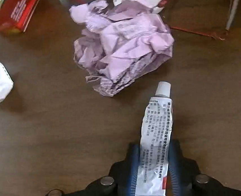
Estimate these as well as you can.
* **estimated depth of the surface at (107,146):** 13.7 cm
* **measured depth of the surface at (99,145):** 13.9 cm
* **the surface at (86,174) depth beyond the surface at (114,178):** 5.3 cm
